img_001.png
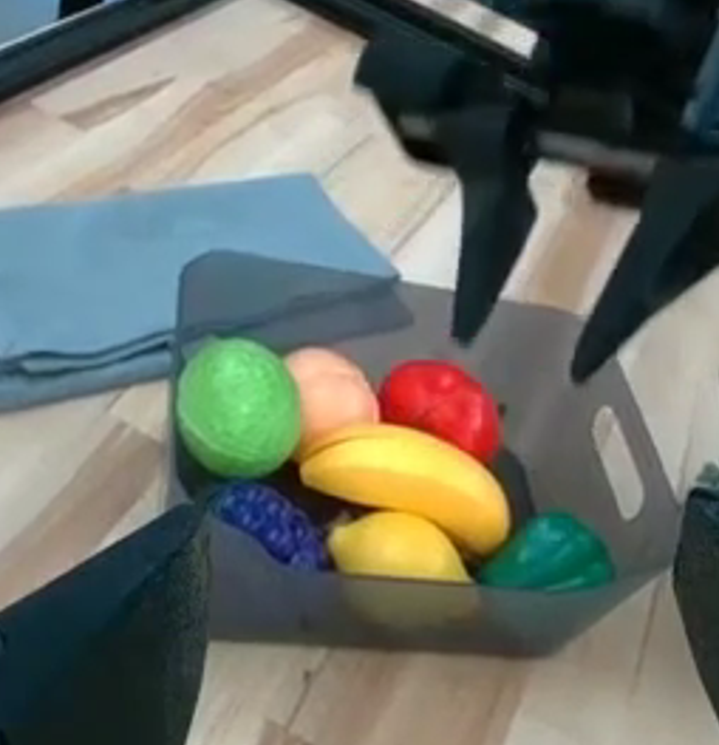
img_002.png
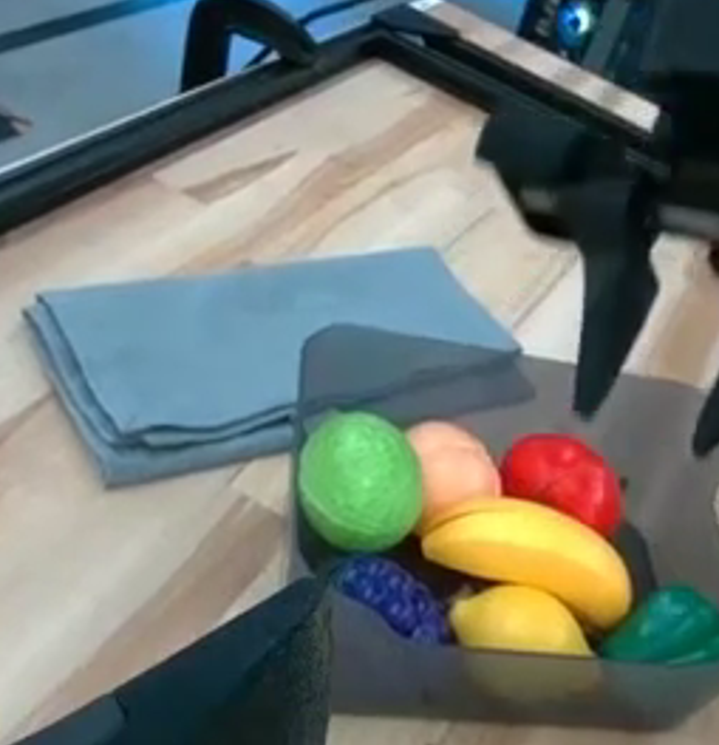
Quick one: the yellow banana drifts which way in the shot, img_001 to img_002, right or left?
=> right
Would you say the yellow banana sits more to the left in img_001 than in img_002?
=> yes
